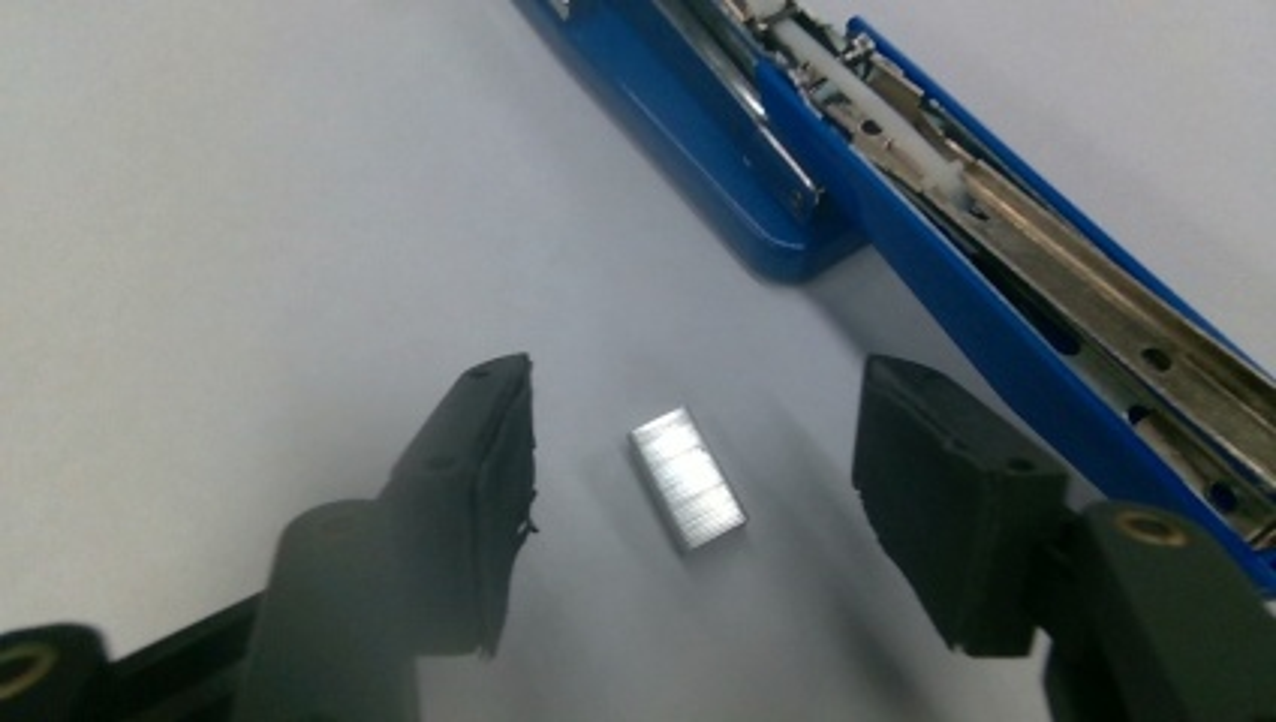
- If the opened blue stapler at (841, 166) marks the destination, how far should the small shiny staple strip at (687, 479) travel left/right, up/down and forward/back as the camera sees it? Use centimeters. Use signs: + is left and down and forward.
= (-2.8, -5.7, -0.1)
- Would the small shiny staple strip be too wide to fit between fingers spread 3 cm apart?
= no
